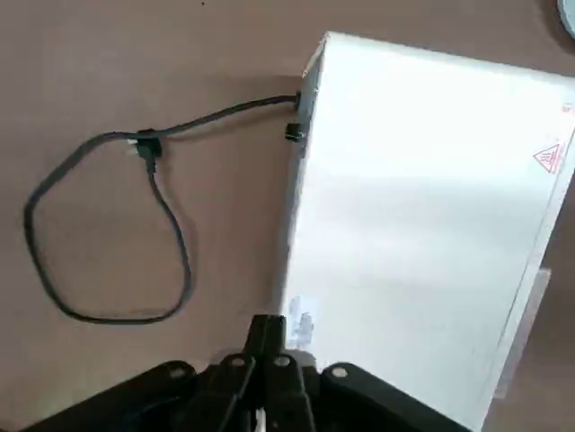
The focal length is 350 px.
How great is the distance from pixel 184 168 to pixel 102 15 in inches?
7.70

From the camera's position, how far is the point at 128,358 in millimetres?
518

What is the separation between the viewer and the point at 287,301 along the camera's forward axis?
0.891 feet

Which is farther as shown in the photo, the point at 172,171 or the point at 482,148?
the point at 172,171

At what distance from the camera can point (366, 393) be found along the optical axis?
0.305ft

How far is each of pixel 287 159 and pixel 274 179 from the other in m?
0.03

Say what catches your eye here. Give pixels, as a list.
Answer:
- power cord (135, 207)

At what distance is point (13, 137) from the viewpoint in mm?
434

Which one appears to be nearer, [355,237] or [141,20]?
[355,237]

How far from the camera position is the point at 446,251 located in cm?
26.6

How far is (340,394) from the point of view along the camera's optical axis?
0.10 m

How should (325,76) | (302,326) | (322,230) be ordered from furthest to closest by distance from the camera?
1. (302,326)
2. (322,230)
3. (325,76)

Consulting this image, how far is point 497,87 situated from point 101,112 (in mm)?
423

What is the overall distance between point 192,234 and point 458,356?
341 millimetres

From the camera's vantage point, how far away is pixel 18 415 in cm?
53.8

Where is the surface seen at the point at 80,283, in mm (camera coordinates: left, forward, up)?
(293, 486, -88)

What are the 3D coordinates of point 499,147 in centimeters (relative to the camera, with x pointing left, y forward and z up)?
(-15.0, 24.5, 5.2)

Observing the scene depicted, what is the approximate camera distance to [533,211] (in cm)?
26.0
